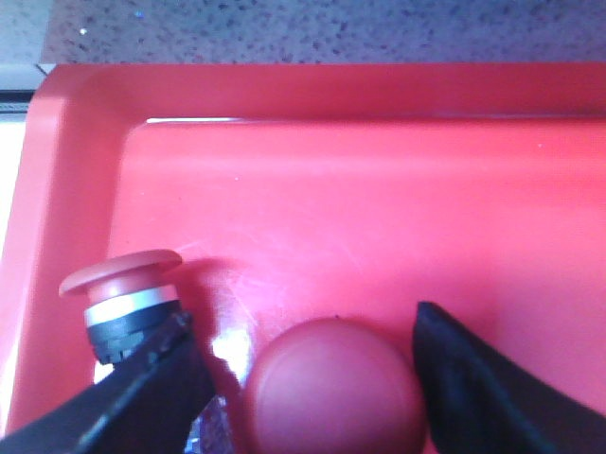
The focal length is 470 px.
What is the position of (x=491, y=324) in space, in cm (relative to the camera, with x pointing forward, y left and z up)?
(17.2, -7.0, -4.0)

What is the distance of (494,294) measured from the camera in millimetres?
175

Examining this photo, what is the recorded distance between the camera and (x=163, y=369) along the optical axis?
0.09 m

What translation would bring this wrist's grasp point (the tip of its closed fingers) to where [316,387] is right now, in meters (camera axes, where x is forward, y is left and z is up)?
(-0.022, 0.000, -0.003)

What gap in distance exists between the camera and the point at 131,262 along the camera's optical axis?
0.477 ft

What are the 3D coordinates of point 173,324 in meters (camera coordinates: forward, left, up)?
(0.103, 0.028, -0.024)

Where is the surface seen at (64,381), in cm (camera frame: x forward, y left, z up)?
(16.6, 8.3, -5.8)

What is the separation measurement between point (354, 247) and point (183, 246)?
6.8 centimetres

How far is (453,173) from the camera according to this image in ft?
0.61

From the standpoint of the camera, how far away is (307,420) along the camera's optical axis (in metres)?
0.09

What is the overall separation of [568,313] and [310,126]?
12.1cm

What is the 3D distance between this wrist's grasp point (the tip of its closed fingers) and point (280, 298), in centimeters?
6.3

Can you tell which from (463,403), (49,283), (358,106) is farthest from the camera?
(358,106)

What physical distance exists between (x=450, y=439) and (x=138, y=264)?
0.10m

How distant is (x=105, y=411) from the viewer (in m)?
0.07

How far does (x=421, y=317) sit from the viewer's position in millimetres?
107

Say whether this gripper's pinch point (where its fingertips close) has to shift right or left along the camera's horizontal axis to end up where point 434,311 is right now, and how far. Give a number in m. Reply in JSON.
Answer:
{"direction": "right", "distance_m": 0.027}

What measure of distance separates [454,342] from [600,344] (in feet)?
0.37

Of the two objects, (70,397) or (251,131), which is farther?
(251,131)

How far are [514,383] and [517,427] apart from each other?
0.01 m

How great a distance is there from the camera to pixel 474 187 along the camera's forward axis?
0.19m

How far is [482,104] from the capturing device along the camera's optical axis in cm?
18.4

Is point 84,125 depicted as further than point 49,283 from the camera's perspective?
Yes

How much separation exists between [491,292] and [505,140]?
0.06 metres

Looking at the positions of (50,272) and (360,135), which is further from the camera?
(360,135)

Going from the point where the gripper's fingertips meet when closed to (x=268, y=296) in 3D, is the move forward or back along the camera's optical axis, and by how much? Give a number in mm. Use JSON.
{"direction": "forward", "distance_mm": 62}

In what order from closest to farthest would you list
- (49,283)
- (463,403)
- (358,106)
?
(463,403), (49,283), (358,106)
